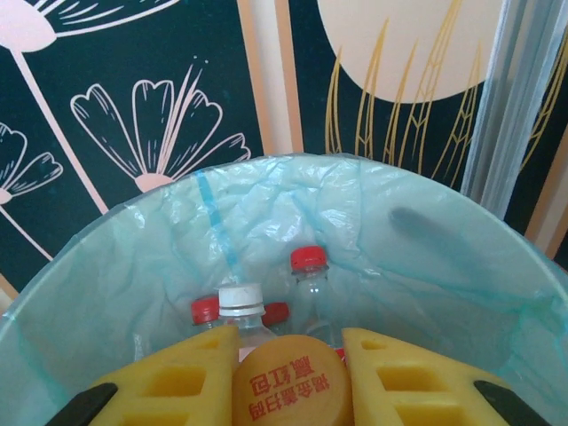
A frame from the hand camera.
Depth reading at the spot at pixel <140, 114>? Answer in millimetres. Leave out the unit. 318
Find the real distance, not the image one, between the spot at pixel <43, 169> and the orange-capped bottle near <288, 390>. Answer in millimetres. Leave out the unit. 348
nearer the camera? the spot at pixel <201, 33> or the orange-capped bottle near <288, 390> orange-capped bottle near <288, 390>
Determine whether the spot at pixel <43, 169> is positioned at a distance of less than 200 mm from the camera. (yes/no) no
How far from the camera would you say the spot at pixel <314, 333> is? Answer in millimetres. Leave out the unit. 282
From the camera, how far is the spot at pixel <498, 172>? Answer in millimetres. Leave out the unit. 418
